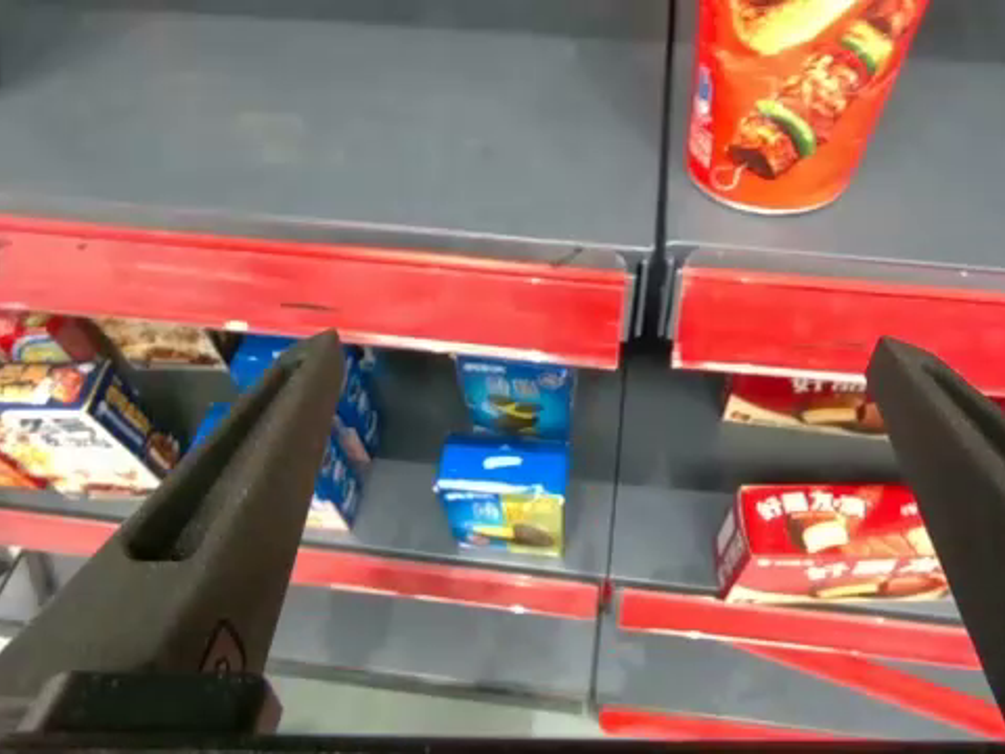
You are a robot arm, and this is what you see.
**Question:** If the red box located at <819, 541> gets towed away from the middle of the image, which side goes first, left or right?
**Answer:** Right.

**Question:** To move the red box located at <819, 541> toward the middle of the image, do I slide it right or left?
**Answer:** Left.

